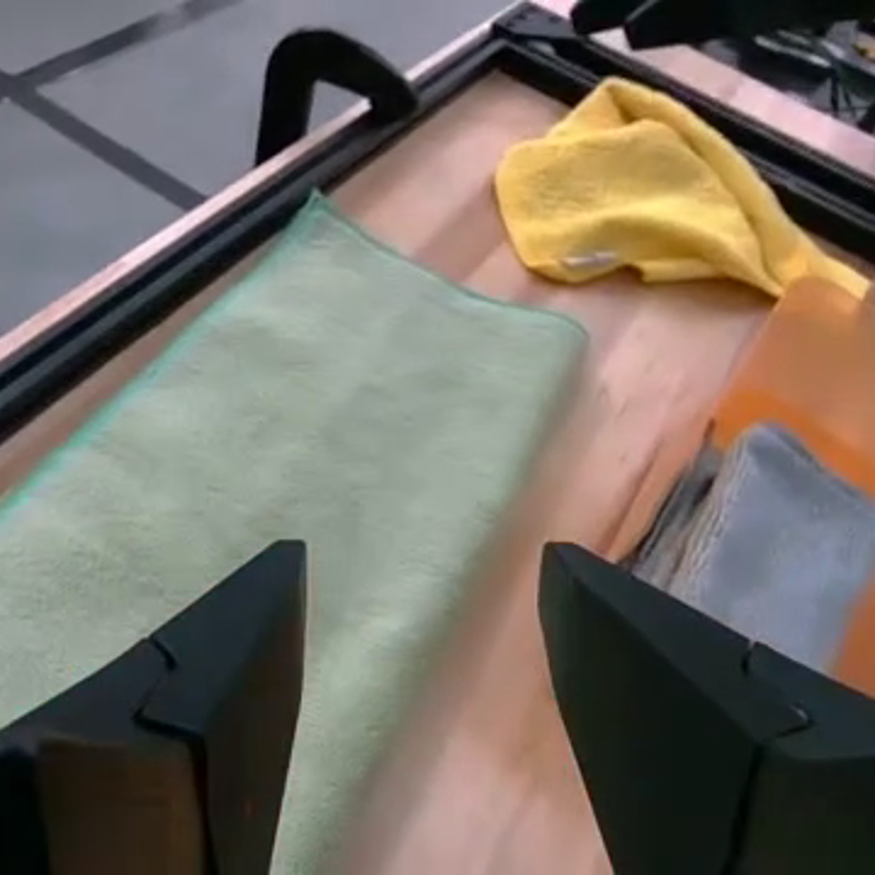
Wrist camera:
distance from fingertips to the green towel at (239, 487):
22 cm.
